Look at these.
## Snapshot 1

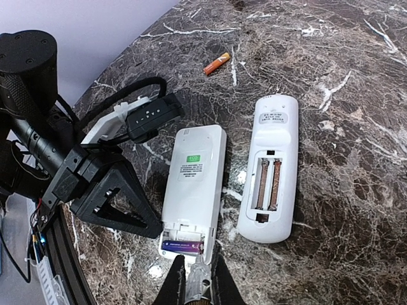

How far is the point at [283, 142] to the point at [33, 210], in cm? I'd say 48.4 cm.
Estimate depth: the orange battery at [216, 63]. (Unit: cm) It's 28.3 cm away.
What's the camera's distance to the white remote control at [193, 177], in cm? About 20.8 cm.
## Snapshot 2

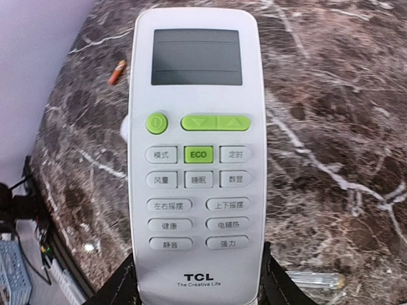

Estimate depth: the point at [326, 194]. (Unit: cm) The point at [326, 194] sits about 15.9 cm away.
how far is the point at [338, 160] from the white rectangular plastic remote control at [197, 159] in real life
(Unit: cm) It comes to 14.1 cm.
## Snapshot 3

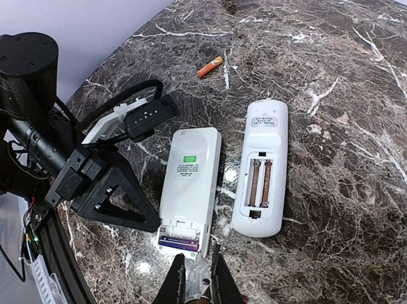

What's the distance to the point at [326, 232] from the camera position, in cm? Roughly 16.0 cm from the viewpoint.
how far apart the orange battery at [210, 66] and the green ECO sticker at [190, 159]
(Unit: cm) The distance is about 15.0 cm.
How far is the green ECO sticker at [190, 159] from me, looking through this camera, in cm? Roughly 22.5 cm from the viewpoint.
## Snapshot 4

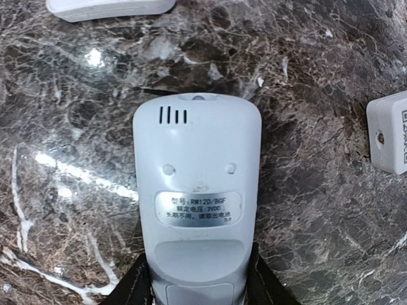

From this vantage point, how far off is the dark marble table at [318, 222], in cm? About 9.7 cm from the camera.
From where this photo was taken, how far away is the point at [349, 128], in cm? I'd estimate 8.8 cm.
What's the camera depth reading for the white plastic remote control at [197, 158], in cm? 6.5 cm from the camera.
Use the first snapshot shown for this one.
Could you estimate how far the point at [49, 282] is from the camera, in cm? 25.5 cm or so.
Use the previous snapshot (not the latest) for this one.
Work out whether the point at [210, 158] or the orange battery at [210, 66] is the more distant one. The orange battery at [210, 66], I'd say.
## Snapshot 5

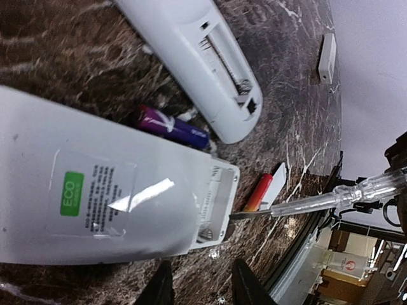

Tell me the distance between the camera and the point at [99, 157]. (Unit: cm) I'd estimate 6.8 cm.
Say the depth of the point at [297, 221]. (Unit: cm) Maybe 30.4 cm.
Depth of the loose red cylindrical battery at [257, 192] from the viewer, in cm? Approximately 17.5 cm.
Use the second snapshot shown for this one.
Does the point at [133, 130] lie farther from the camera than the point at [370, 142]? nope
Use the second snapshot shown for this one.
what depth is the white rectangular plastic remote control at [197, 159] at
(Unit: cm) 8.3 cm from the camera.
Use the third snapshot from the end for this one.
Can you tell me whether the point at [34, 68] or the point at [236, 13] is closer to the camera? The point at [34, 68], by the look of it.
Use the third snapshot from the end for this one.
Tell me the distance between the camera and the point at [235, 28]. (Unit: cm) Roughly 33.1 cm from the viewpoint.
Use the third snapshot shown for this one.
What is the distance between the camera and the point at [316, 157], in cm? Somewhere near 19.3 cm.
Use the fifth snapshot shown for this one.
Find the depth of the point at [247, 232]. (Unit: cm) That's 18.4 cm.
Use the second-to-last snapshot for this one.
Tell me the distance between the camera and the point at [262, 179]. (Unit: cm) About 9.2 cm from the camera.
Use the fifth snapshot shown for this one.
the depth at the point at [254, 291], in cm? 6.4 cm from the camera.
